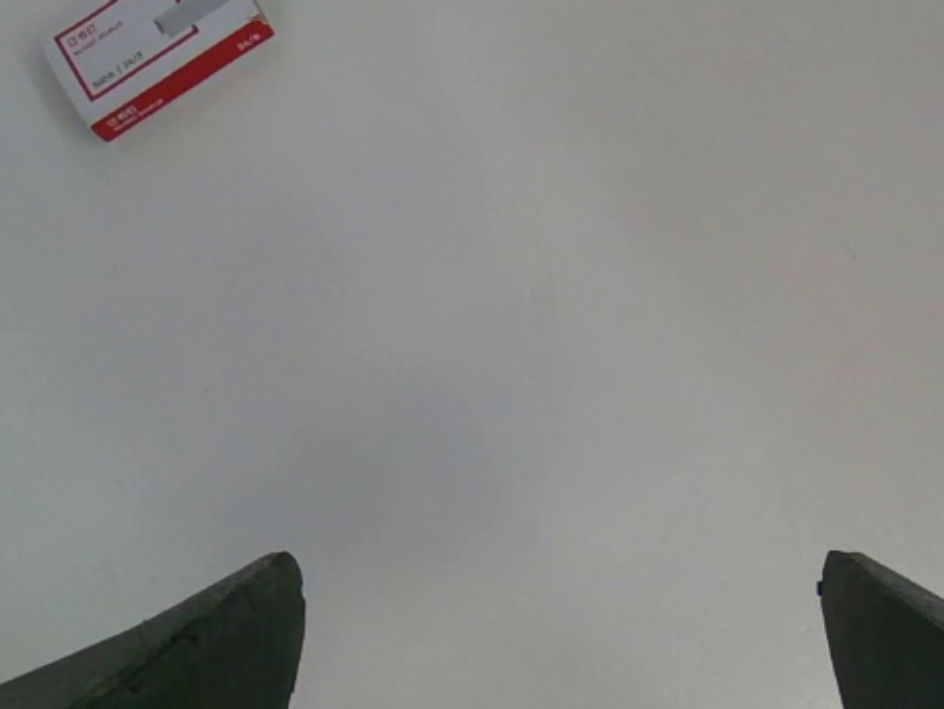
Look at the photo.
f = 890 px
Query: lateral delta fingertips to the red-and-white box located at 157,36
Result: 13.3 cm to the left
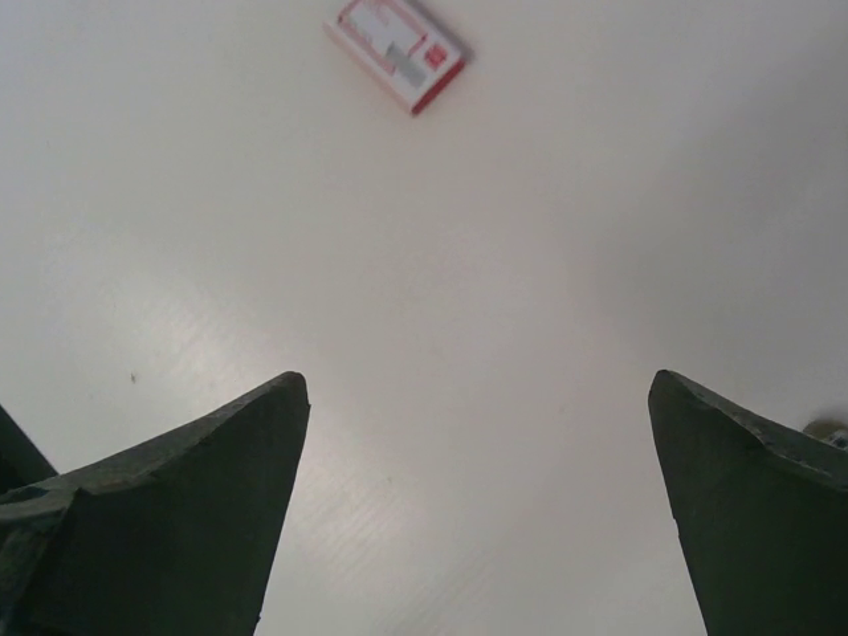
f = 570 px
Query: lateral delta fingertips to the small red-and-white staple box located at 395,43
Result: 4.5 cm to the left
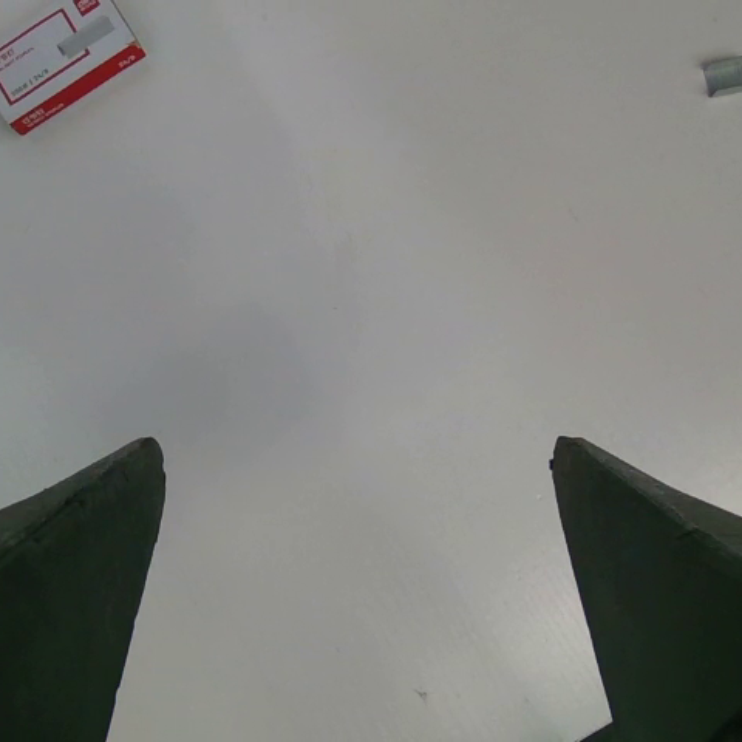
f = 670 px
Query: lateral delta fingertips to the small cardboard box located at 73,47
Result: 12.7 cm to the left
